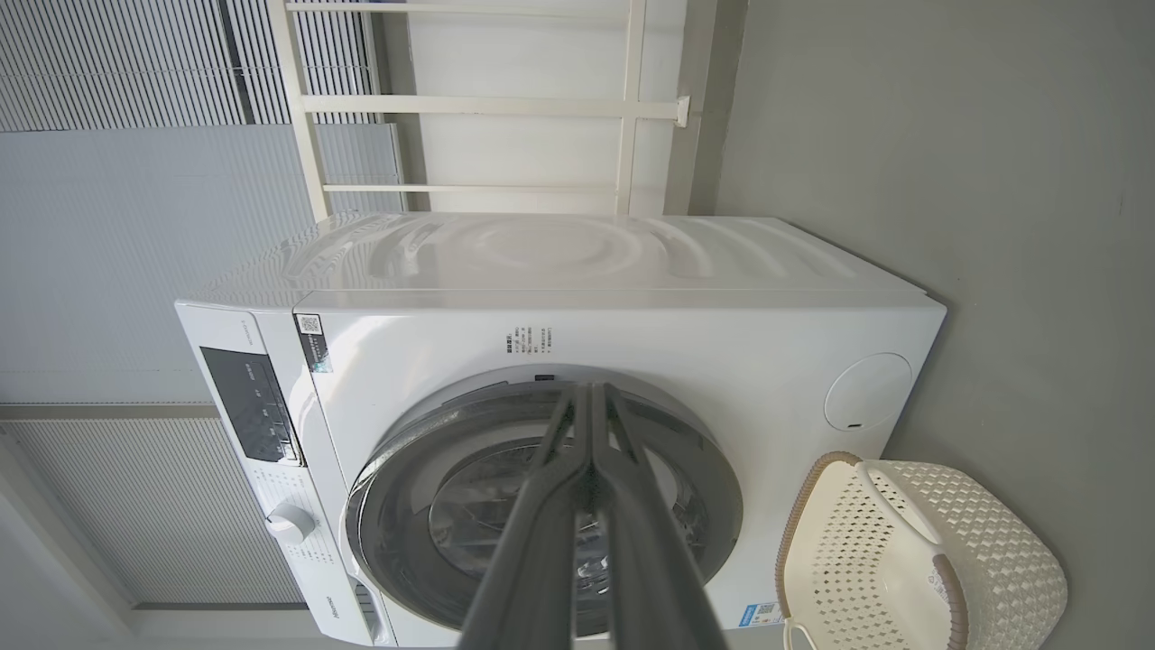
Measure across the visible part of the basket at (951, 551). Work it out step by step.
Real span ≈ 26.4 cm
Edges: (780, 551), (1048, 551)
Span in the image = 1048 − 780 = 268 px
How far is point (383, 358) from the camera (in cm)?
42.7
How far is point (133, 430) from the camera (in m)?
1.422
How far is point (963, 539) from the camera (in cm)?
33.1
